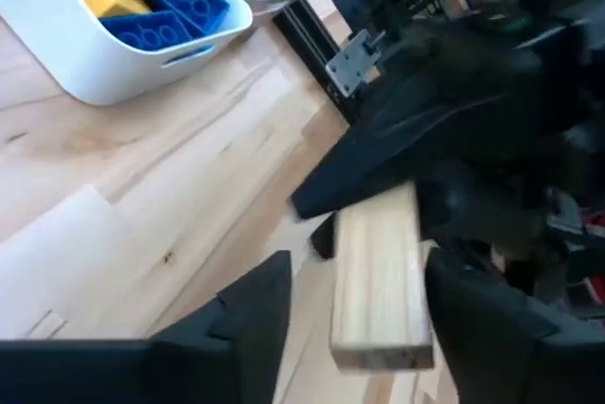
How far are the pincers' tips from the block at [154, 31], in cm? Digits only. 23
